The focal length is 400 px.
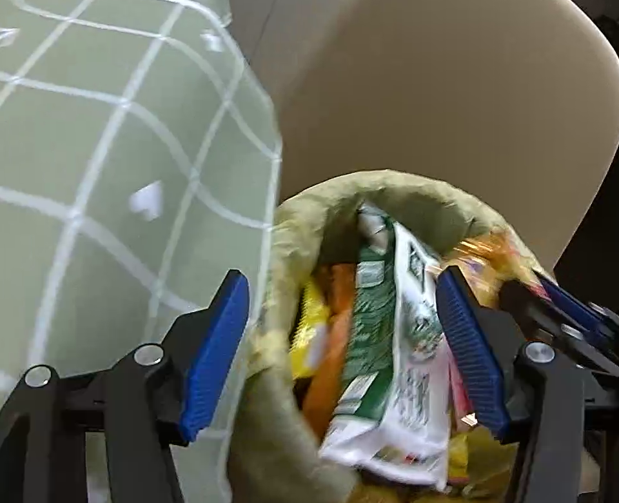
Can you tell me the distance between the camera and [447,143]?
16.64 inches

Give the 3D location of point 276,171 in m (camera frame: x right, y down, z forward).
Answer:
(-0.018, -0.043, 0.209)

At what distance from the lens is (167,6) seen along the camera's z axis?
16.4cm

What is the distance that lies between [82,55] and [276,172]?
0.383ft

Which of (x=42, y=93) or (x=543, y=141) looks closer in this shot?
(x=42, y=93)

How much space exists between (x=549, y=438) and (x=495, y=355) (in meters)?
0.029

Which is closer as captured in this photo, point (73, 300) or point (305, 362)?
point (73, 300)

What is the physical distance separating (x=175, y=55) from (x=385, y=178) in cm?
14.6

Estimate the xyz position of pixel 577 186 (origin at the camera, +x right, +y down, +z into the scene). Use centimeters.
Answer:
(33.1, -6.9, 40.5)

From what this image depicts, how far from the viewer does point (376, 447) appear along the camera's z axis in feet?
0.505

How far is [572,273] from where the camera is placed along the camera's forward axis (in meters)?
1.550

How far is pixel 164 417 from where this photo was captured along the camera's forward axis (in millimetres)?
72

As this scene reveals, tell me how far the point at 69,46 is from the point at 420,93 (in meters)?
0.368

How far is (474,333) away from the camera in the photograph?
0.301 feet

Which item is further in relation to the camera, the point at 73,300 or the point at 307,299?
the point at 307,299

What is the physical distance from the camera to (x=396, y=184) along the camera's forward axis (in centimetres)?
24.2

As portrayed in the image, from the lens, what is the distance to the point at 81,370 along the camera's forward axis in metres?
0.091

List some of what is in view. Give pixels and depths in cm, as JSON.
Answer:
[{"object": "desk", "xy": [22, 106], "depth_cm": 10.3}]
